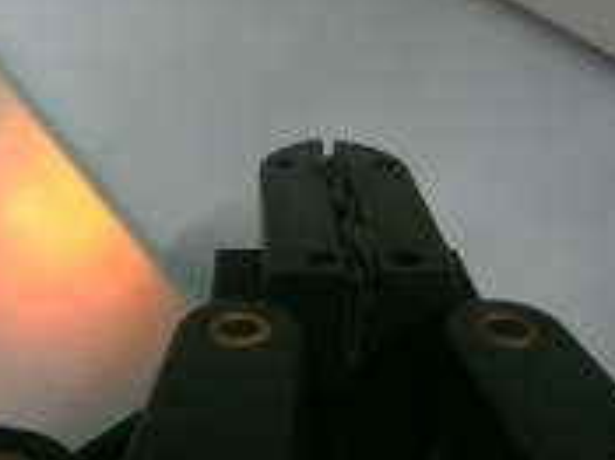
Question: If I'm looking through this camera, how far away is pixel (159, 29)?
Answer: Around 14.2 centimetres

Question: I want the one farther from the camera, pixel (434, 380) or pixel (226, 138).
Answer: Pixel (226, 138)

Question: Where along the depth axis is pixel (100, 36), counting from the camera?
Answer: Around 13.9 centimetres

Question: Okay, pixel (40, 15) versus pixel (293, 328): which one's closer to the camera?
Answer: Pixel (293, 328)

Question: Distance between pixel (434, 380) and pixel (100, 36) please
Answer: Around 9.5 centimetres

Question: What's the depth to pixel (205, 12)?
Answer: Around 14.6 centimetres

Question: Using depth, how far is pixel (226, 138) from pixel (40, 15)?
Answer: Around 4.4 centimetres

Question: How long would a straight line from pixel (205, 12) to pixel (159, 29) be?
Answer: Around 1.0 centimetres

